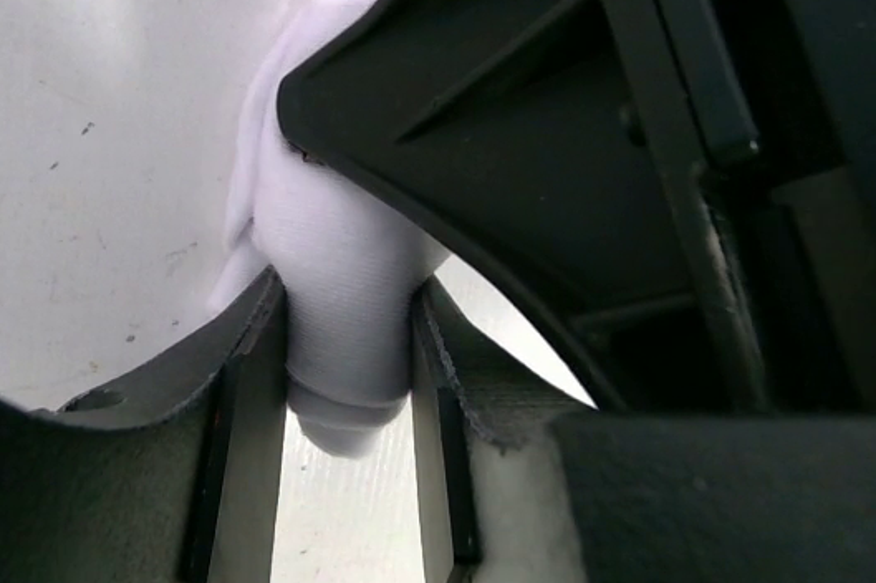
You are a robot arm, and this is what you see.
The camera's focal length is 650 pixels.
Prompt: distance from fingertips to the white fabric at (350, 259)?
A) 25 mm
B) 12 mm
C) 52 mm
Response: A

